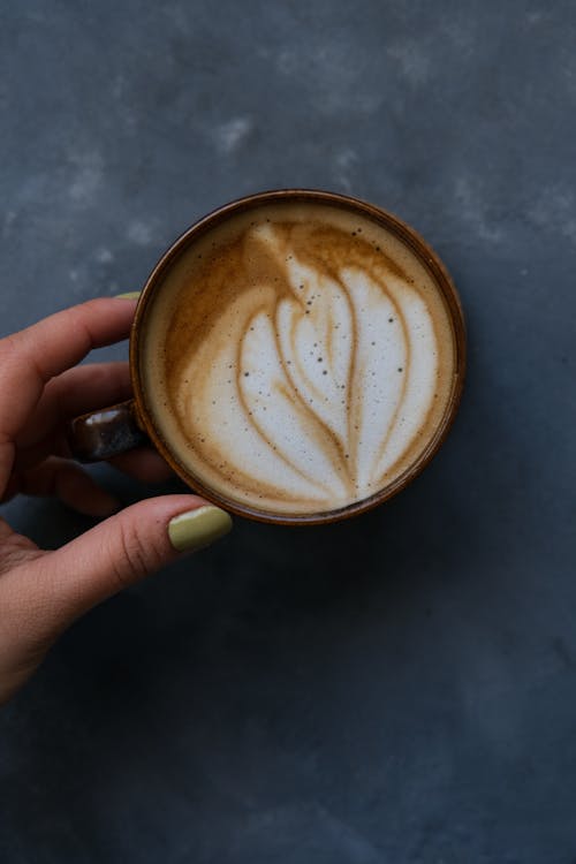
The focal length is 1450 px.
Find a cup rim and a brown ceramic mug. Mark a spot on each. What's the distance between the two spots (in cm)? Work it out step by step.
Cup rim: pixel (423, 258), depth ≈ 39.1 cm
Brown ceramic mug: pixel (292, 360), depth ≈ 40.3 cm
Gap in the image plane ≈ 4.4 cm
Depth gap = 40.3 − 39.1 = 1.2 cm
Total distance = √(gap in the image plane² + depth gap²) = √(4.4² + 1.2²) = 4.6 cm
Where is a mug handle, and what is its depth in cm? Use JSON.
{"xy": [106, 432], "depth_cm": 40.0}
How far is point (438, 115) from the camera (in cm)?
44.1
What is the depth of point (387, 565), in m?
0.450
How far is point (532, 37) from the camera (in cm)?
43.9
